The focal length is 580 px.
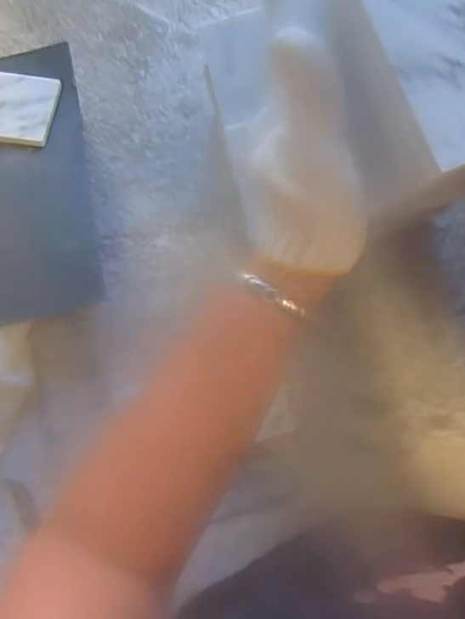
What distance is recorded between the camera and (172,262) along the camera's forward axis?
21.84 inches

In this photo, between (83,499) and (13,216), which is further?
(13,216)

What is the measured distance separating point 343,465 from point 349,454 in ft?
0.038

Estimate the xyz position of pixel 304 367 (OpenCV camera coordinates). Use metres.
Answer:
(0.064, 0.050, 0.529)

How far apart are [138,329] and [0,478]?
189 mm

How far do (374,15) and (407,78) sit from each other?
36 millimetres

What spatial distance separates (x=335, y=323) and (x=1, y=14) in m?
0.456

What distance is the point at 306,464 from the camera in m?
0.542

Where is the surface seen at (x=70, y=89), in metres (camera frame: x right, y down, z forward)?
(-0.162, -0.220, 0.551)

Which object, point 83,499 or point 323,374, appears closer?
point 83,499

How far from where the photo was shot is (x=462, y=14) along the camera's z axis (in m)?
0.273

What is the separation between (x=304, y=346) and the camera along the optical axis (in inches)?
20.68

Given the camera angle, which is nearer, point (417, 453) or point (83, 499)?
point (83, 499)

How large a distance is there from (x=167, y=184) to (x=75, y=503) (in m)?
0.332

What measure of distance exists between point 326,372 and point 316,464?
8.4 centimetres

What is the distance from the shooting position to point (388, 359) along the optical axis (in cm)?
52.6

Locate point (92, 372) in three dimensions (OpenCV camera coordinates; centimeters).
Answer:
(-13.4, 5.9, 55.0)

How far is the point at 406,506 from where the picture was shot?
1.765ft

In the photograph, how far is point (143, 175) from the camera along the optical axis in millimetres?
551

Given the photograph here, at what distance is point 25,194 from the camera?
52.4 cm

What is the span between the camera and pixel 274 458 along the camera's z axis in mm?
539
